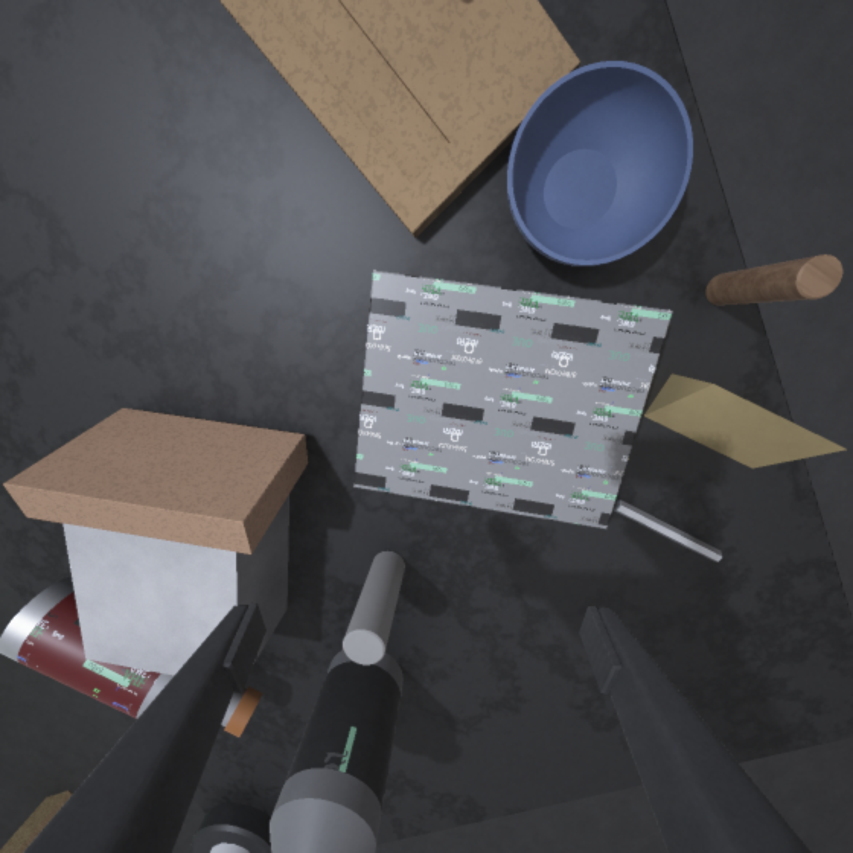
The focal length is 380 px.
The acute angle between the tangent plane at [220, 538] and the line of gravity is 72°.
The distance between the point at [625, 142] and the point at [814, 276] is 11 cm.
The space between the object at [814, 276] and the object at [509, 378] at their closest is 3 cm.
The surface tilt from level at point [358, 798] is 90°.
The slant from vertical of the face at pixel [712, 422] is 37°.
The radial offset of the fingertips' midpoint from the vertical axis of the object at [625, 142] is 16 cm.
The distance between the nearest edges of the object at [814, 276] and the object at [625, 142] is 5 cm.
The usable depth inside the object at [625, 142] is 3 cm.
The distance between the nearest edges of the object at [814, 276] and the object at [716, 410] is 4 cm.
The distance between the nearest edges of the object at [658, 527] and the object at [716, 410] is 6 cm.
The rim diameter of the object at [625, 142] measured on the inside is 8 cm.
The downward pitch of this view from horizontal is 74°.
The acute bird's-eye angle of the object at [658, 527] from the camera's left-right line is 27°.
